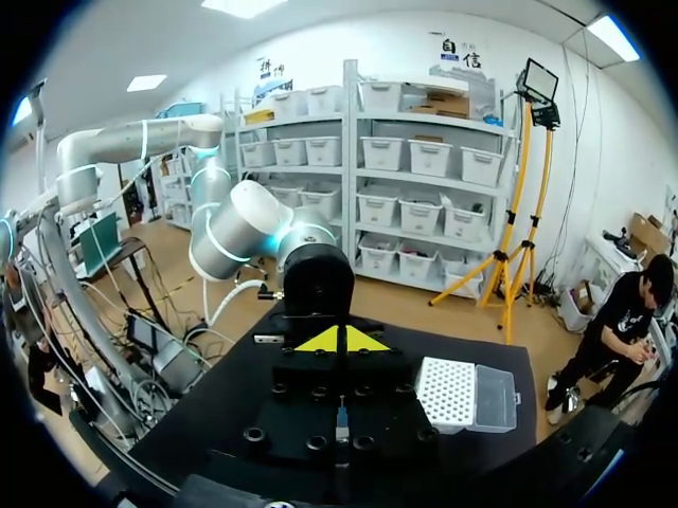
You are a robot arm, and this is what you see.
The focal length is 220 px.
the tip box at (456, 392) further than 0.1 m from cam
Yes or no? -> yes
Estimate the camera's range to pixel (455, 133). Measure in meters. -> 1.50 m
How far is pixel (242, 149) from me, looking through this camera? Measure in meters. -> 1.89 m
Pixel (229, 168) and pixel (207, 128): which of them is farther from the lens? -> pixel (229, 168)
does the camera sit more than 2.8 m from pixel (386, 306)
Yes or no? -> no
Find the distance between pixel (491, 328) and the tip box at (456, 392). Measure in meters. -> 1.48 m
